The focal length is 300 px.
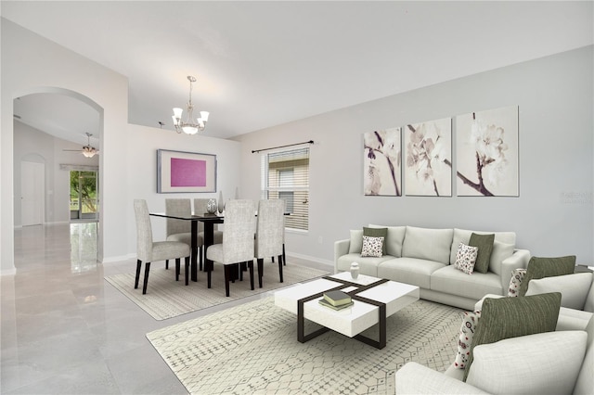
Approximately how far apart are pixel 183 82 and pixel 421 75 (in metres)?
3.82

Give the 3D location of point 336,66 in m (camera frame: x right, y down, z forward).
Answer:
(0.52, -1.72, 3.98)

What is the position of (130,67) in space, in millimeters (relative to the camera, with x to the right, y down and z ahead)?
(-2766, -2165, 5047)

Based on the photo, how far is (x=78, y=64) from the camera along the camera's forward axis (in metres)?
4.94

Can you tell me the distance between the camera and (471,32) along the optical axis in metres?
2.98

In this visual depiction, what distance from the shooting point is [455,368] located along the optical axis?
4.48ft

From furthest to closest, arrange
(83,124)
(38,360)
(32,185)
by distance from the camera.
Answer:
(32,185) > (83,124) > (38,360)

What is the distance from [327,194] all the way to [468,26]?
307 centimetres

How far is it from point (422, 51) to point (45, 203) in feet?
40.8

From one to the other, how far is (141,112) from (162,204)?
7.88 feet

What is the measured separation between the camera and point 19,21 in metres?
4.30

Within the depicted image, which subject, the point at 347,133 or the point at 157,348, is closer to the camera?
the point at 157,348

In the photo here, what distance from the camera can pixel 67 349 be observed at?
2.29 m

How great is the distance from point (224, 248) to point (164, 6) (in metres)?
2.85

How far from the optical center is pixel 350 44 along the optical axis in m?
3.49

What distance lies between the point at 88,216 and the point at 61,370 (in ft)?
42.7

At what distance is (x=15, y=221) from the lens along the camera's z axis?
9.42m

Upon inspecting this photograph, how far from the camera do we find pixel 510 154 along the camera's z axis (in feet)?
11.1

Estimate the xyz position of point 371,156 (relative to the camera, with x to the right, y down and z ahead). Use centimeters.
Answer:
(114, -63, 462)

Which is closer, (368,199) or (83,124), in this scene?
(368,199)

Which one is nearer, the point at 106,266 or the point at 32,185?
the point at 106,266

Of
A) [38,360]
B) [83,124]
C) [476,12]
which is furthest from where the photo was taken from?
[83,124]

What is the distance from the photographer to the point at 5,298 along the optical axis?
3.37 meters
